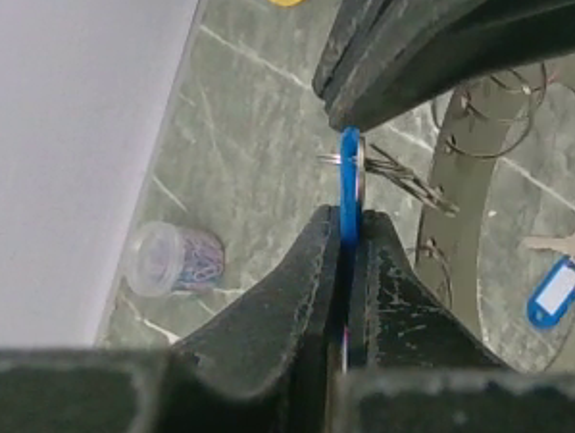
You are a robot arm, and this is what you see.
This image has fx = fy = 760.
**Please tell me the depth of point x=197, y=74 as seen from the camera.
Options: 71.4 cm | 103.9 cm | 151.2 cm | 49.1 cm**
71.4 cm

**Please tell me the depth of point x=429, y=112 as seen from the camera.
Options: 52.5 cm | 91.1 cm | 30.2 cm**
52.5 cm

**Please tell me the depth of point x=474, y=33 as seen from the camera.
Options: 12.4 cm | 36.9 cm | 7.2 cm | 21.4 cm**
12.4 cm

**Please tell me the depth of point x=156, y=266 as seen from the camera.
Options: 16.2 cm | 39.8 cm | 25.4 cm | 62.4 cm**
62.4 cm

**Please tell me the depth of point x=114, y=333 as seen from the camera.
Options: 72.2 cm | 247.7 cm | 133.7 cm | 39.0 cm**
72.2 cm

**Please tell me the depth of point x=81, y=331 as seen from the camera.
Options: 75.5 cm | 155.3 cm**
75.5 cm

